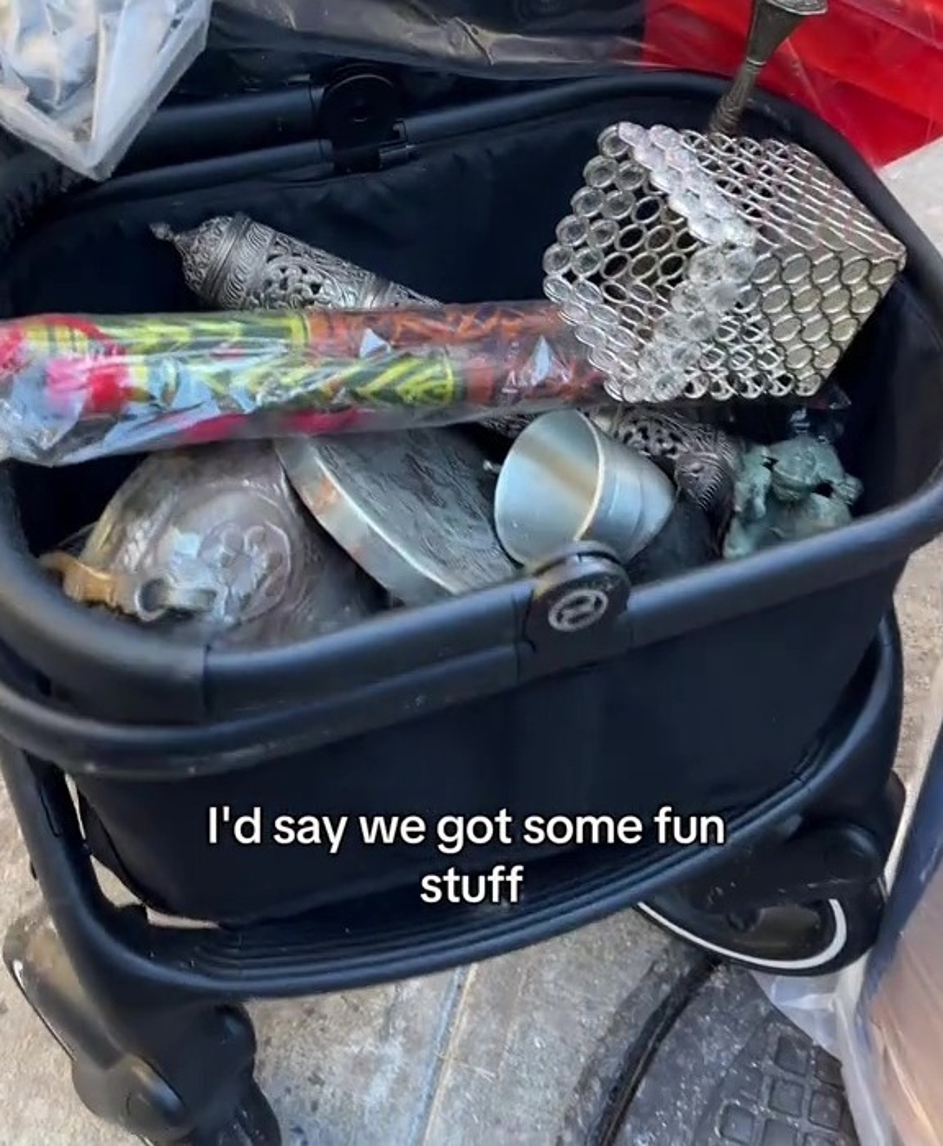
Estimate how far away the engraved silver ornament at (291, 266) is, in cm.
73.8
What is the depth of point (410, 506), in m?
0.642
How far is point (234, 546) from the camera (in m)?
0.604
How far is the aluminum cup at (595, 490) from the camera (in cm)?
65.7
